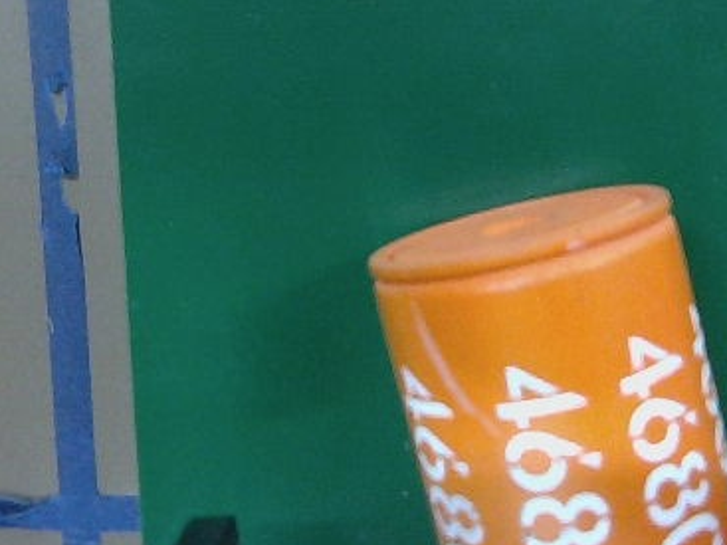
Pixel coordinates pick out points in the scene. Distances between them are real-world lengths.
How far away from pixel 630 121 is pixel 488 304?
5.0 cm

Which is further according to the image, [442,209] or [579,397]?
[442,209]

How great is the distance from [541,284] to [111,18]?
0.085 metres

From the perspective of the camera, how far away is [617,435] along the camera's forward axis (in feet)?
0.398

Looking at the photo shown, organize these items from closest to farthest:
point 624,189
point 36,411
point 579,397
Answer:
point 579,397
point 624,189
point 36,411

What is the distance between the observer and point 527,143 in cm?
15.2

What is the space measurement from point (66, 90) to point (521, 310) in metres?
0.154

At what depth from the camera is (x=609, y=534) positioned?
0.405 ft

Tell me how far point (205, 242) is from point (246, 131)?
2.0cm

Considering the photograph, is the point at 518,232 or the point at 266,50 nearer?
the point at 518,232

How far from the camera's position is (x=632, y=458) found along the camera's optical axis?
122mm

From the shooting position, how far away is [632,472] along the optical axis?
122 millimetres

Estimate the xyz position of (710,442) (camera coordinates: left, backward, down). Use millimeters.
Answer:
(-49, -128, 24)

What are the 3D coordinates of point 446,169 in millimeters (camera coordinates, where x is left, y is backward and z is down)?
(-14, -154, -17)

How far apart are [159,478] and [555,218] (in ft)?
0.284

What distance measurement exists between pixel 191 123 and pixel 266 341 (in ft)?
0.130

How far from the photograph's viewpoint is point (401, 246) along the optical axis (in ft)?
0.469

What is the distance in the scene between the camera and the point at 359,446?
0.166 meters

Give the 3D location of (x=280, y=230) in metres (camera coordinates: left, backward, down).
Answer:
(0.014, -0.159, -0.007)

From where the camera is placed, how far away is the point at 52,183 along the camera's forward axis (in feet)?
0.774

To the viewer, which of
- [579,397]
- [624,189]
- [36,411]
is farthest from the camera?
[36,411]

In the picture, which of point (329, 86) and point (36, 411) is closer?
point (329, 86)

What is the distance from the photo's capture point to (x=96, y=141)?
0.233 m
